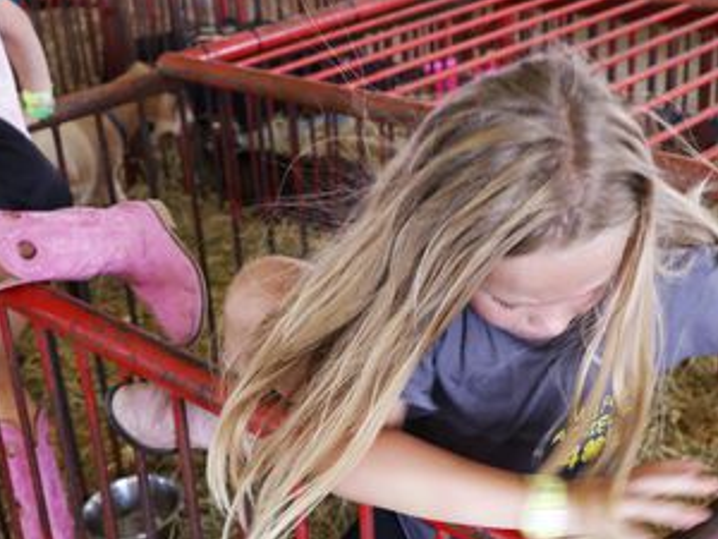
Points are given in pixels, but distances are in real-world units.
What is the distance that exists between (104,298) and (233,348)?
3468mm

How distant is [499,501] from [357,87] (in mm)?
1454

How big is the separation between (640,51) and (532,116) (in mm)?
1348

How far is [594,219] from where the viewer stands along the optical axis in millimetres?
1527

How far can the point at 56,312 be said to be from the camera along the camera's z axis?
6.28 ft

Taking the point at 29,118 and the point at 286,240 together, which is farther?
the point at 286,240

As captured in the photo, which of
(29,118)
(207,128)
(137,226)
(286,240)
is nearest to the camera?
(137,226)

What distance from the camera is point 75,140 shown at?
17.5 feet

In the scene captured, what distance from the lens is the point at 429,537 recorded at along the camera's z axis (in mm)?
2028

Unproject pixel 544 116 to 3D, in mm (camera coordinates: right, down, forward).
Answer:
(235, -192, 1558)

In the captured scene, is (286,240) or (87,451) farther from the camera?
(286,240)

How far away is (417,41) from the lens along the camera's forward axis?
9.76 ft

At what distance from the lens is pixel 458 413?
1.81 m

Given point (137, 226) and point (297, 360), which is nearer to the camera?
point (297, 360)

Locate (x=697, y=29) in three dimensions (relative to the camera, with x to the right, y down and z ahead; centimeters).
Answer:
(82, -57, 299)

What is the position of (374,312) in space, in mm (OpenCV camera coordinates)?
(20, 58, 1587)

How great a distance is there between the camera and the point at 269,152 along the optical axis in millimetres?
4286

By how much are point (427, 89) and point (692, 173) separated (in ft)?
3.35

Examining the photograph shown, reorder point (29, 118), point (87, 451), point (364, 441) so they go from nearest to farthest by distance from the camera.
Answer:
1. point (364, 441)
2. point (29, 118)
3. point (87, 451)

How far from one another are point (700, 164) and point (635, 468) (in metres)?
0.89

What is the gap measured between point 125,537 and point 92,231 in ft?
4.55

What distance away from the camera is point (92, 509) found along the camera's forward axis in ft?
11.7

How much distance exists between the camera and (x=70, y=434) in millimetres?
2176
